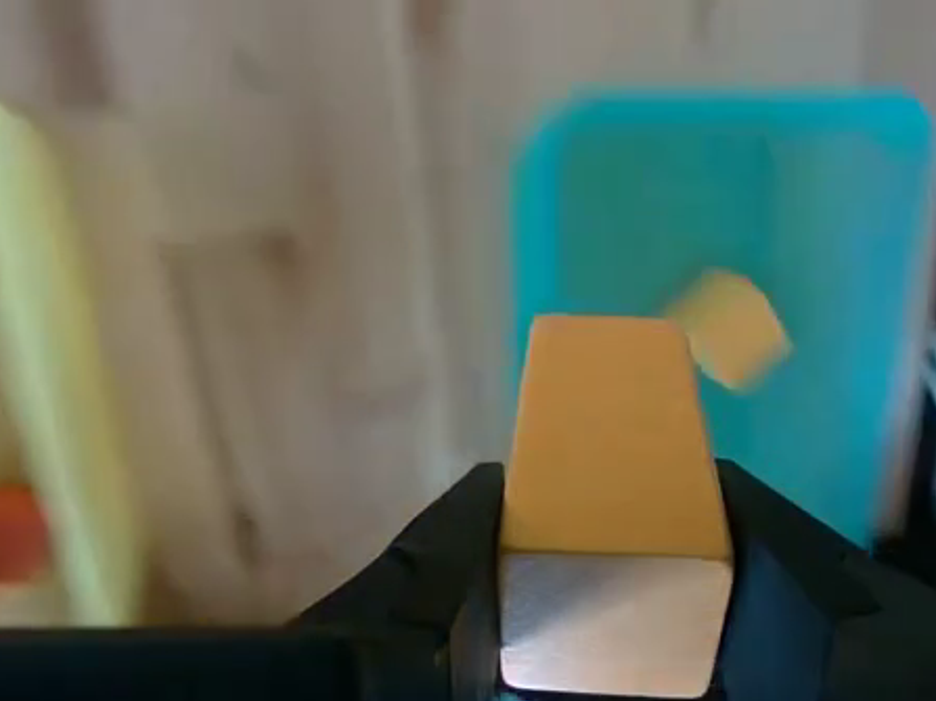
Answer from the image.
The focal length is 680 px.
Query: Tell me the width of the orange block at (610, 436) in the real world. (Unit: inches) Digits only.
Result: 1.1
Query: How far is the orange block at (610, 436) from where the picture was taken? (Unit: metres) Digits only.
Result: 0.099
